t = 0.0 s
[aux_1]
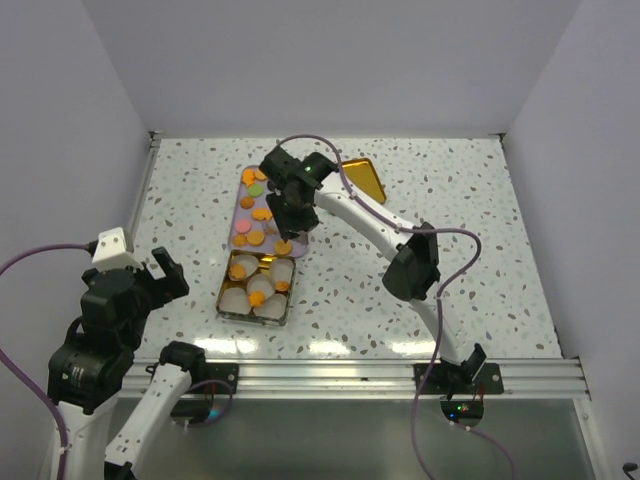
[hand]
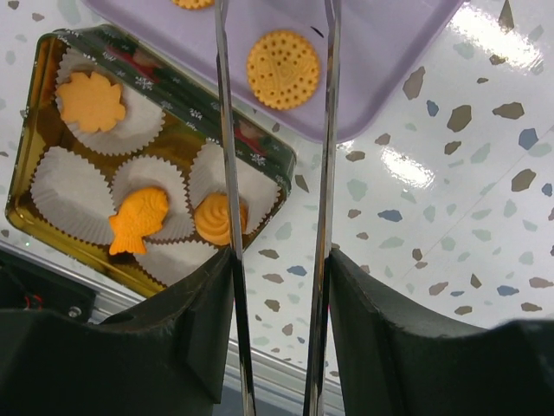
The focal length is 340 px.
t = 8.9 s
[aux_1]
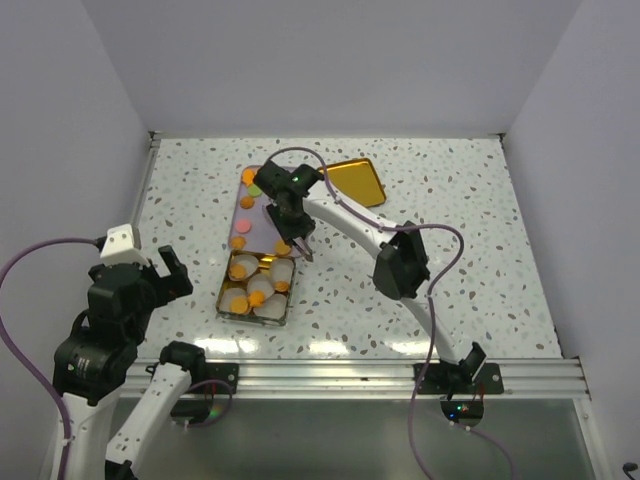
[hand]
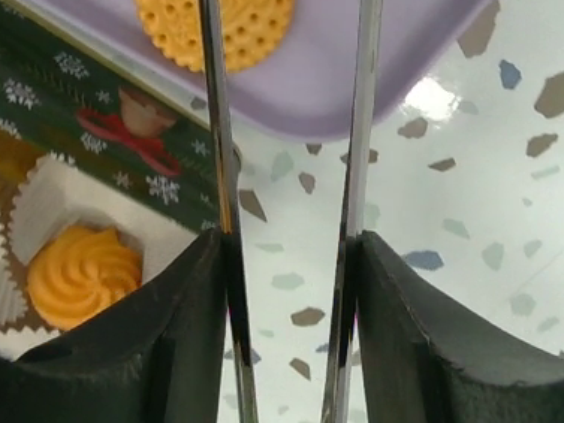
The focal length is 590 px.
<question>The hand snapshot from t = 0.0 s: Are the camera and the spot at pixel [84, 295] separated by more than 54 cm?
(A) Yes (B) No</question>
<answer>B</answer>
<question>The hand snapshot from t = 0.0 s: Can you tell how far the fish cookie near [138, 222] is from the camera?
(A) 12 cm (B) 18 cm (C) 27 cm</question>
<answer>C</answer>
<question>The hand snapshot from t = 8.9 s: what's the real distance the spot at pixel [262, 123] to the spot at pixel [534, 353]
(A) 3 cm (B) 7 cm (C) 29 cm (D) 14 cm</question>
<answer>D</answer>
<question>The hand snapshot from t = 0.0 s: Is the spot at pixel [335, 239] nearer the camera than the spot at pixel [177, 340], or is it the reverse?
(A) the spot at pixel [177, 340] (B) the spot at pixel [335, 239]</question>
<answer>A</answer>
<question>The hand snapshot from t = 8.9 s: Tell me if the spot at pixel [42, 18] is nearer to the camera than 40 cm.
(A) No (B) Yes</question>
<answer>B</answer>
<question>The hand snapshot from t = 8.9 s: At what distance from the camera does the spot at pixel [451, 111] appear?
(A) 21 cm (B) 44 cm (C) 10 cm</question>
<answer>A</answer>
